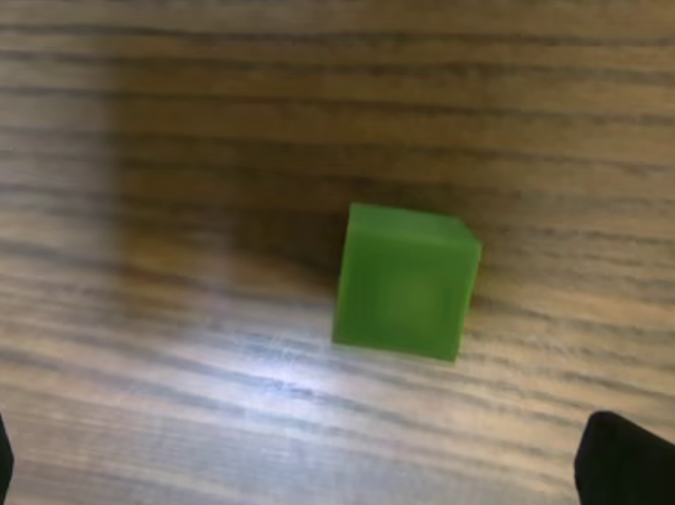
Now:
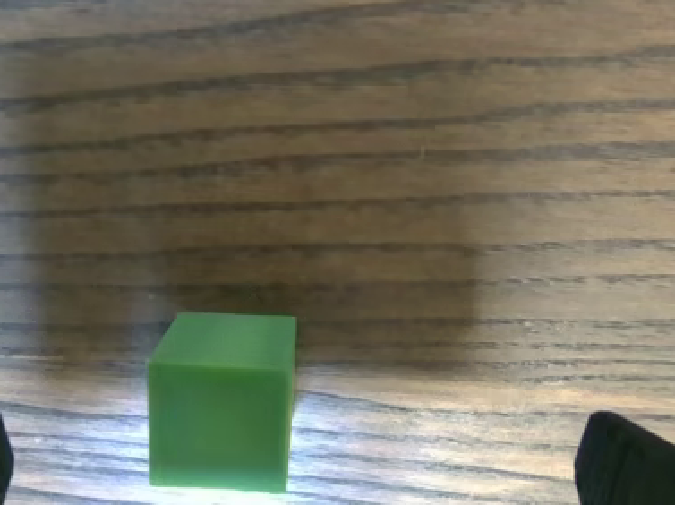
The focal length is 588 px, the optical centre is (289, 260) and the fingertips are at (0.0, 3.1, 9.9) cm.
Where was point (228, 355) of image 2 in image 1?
[415, 236]
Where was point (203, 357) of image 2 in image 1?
[394, 231]
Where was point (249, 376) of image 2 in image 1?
[442, 252]
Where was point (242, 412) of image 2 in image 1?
[432, 284]
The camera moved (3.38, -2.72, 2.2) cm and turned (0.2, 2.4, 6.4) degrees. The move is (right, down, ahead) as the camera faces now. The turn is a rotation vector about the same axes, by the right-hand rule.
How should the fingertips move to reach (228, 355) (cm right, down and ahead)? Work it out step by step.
In image 1: (415, 236)
Lens distortion: small
Without the rotation = (415, 236) rotated by (-0.2, -2.4, -6.4) degrees = (386, 226)
Shift in x = 386 - 228 = 158 px
Pixels from centre = 386 - 289 = 97 px
Depth = (focal length * move right - pixels from centre * move ahead) / shift = (588 * 3.38 - 97 * 2.2) / 158 = (1987.44 - 213.4) / 158 = 1774.04 / 158 = 11.2 cm
Right of the camera = (x - centre x) * depth / focal length = (228 - 289) * 11.2 / 588 = -1.2 cm
Down from the camera = (y - centre y) * depth / focal length = (355 - 260) * 11.2 / 588 = 1.8 cm
From the fingertips = (right, down, depth) - fingertips = (-1.2, 1.8, 11.2) - (0.0, 3.1, 9.9) = (-1.2, -1.3, 1.3) cm
Would closing now pinch that exact spot? no
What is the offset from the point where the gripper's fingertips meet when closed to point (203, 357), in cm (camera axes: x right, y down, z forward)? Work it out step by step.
In image 1: (394, 231)
Lens distortion: small
Without the rotation = (394, 231) rotated by (-0.2, -2.4, -6.4) degrees = (365, 223)
Shift in x = 365 - 203 = 162 px
Pixels from centre = 365 - 289 = 76 px
Depth = (focal length * move right - pixels from centre * move ahead) / shift = (588 * 3.38 - 76 * 2.2) / 162 = (1987.44 - 167.2) / 162 = 1820.24 / 162 = 11.2 cm
Right of the camera = (x - centre x) * depth / focal length = (203 - 289) * 11.2 / 588 = -1.6 cm
Down from the camera = (y - centre y) * depth / focal length = (357 - 260) * 11.2 / 588 = 1.8 cm
From the fingertips = (right, down, depth) - fingertips = (-1.6, 1.8, 11.2) - (0.0, 3.1, 9.9) = (-1.6, -1.3, 1.3) cm
Would closing now pinch that exact spot? no
